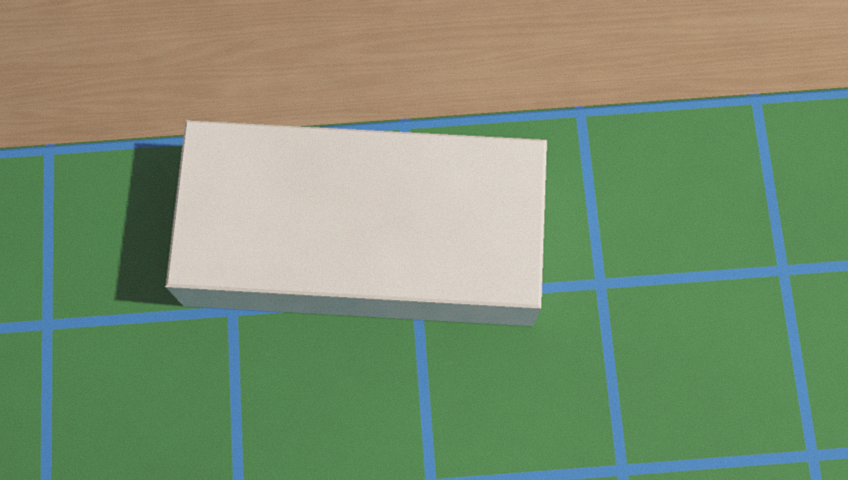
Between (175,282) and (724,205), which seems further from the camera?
(724,205)

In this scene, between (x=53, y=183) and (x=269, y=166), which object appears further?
(x=53, y=183)

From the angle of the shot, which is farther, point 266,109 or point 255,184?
point 266,109

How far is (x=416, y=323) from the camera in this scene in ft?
1.206

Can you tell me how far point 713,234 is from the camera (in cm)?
37.5

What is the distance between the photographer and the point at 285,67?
1.299 metres

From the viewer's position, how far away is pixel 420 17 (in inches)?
51.71

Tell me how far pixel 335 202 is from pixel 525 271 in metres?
0.059

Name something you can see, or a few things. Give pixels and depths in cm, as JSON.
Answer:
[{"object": "box", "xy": [359, 223], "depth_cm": 34.7}]

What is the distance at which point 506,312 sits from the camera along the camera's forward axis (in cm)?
34.9

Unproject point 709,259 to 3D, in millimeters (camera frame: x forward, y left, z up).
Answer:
(373, -89, -6)

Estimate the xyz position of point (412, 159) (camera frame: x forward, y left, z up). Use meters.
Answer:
(0.352, 0.003, 0.024)

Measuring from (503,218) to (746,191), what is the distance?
85 mm

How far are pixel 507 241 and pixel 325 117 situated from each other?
95.6 centimetres

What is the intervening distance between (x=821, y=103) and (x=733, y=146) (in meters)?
0.033

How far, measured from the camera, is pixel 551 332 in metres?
0.367

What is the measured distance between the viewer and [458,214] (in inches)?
13.69

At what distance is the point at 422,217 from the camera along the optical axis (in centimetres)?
34.7
